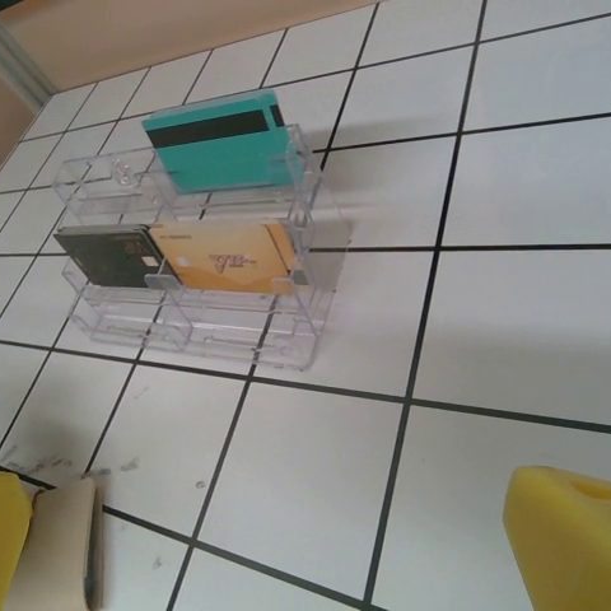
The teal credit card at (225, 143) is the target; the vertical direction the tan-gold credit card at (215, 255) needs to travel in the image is up.
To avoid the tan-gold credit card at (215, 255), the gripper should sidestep right.
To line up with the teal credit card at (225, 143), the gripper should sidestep left.
